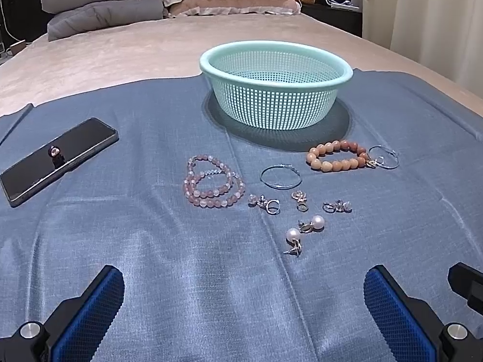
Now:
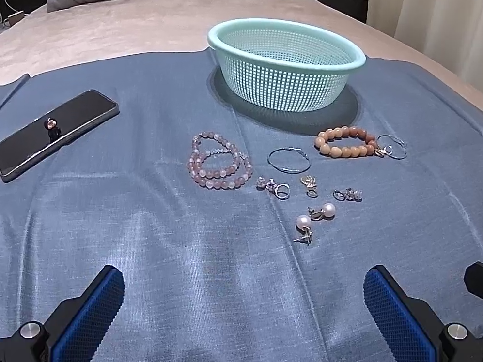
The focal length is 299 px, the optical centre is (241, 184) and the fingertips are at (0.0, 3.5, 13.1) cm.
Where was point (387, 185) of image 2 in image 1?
[379, 195]
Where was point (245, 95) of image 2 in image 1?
[238, 117]
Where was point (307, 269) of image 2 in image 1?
[297, 280]
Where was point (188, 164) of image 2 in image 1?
[183, 186]
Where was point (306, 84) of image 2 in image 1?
[294, 103]
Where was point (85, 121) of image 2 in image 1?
[87, 148]
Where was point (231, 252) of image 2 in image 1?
[223, 266]
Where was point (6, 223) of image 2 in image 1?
[14, 244]
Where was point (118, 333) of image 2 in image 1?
[119, 342]
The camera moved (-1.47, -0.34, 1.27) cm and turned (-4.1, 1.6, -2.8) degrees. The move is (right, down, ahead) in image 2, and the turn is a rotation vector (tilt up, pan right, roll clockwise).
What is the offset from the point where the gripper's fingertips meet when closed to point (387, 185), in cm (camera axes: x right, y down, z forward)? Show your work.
In image 1: (379, 195)
Lens distortion: too large to triangulate
Estimated depth ≈ 27.7 cm
Right of the camera ≈ 14.8 cm
Down from the camera ≈ 0.1 cm
Offset = (right, down, depth) - fingertips = (14.8, 0.1, 27.7) - (0.0, 3.5, 13.1) = (14.8, -3.4, 14.6) cm
Between the fingers? no
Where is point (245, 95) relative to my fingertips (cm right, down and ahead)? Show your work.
In image 1: (238, 117)
Lens distortion: small
With the camera's turn undone = (238, 117) rotated by (4.1, -1.6, 2.8) degrees = (233, 94)
Parallax in x = 233 - 245 = -12 px
Pixels from centre = 233 - 241 = -8 px
Depth = (focal length · move right - pixels from centre · move ahead) / parallax = (299 · (-1.47) - (-8) · 1.27) / (-12) = (-439.53 - (-10.16)) / (-12) = -429.37 / (-12) = 35.8 cm
Right of the camera ≈ 0.5 cm
Down from the camera ≈ -11.0 cm
Offset = (right, down, depth) - fingertips = (0.5, -11.0, 35.8) - (0.0, 3.5, 13.1) = (0.5, -14.5, 22.7) cm
Between the fingers? no
